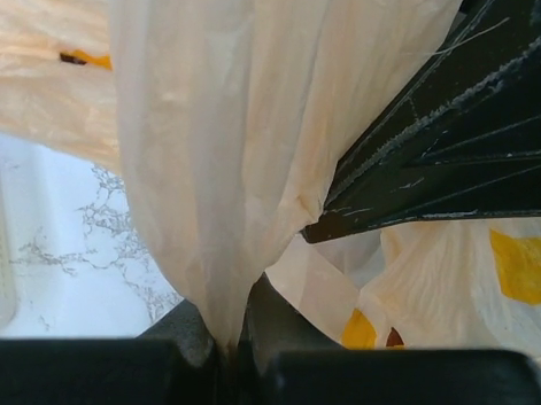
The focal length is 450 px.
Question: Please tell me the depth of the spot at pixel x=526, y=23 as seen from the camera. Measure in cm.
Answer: around 7.5 cm

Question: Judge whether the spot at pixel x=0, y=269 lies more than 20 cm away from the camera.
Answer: yes

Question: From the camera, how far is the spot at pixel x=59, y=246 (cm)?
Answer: around 43.5 cm

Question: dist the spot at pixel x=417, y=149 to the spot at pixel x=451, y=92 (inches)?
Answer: around 0.5 in

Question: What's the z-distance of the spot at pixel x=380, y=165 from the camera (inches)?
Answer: around 3.7 in

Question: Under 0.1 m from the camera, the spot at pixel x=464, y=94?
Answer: yes

